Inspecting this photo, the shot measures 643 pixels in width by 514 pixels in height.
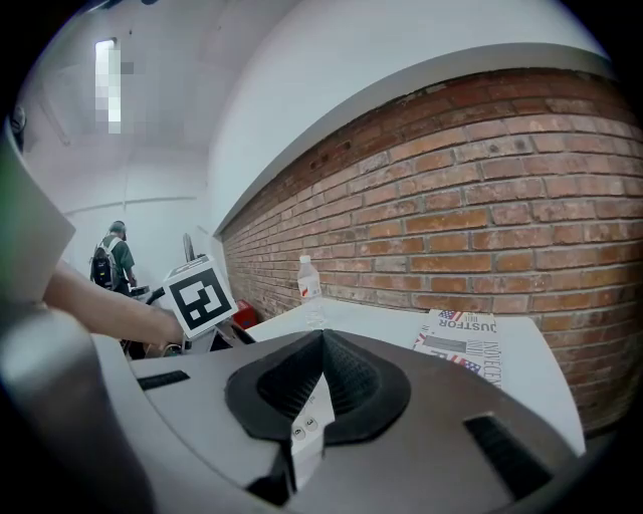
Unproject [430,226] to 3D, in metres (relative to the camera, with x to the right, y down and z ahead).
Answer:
(0.309, -0.085, 0.377)

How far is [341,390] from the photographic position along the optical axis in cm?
7.8

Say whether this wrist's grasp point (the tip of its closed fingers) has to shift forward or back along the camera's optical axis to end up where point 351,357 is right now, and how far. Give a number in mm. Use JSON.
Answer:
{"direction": "back", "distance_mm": 31}

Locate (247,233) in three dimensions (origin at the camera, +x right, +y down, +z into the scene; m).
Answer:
(-0.709, -0.214, 1.345)

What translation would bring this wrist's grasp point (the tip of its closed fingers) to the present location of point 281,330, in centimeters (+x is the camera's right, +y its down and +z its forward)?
(-12.7, 19.5, 35.6)

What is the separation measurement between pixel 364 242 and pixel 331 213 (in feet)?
0.638

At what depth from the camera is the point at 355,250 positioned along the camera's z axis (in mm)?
568

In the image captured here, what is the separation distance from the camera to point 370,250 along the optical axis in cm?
52.5

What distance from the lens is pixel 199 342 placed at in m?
0.122

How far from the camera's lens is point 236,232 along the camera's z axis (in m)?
1.625

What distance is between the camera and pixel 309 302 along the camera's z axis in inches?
17.90

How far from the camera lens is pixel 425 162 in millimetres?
350

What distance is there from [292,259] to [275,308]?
1.744 feet

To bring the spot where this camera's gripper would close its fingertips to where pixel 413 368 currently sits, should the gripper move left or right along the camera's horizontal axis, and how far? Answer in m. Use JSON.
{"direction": "right", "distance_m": 0.050}

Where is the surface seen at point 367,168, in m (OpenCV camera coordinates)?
(0.157, -0.309, 0.479)

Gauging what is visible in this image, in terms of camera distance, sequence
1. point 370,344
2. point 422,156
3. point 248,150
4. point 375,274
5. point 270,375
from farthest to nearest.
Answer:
1. point 248,150
2. point 375,274
3. point 422,156
4. point 370,344
5. point 270,375

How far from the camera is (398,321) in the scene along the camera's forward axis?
0.407 m

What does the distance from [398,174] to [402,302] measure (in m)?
0.418

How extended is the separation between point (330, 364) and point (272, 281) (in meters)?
1.084

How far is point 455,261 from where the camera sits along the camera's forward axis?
0.341m

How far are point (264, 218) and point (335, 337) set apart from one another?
43.45 inches

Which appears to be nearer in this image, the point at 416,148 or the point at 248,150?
the point at 416,148

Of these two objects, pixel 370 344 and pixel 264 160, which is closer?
pixel 370 344

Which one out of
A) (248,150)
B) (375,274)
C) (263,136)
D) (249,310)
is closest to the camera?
(375,274)

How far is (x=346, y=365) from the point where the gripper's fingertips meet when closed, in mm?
38

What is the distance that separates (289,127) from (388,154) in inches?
16.28

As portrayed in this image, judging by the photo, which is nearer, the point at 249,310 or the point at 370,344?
the point at 370,344
